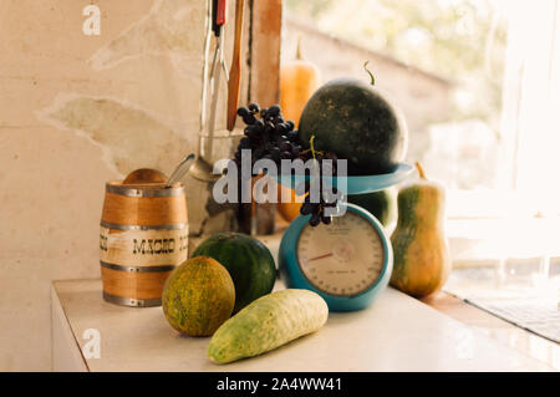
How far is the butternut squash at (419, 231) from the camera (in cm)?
121.2
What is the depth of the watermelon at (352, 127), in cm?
95.5
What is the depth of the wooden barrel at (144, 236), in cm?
99.5
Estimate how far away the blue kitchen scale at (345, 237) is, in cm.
98.4
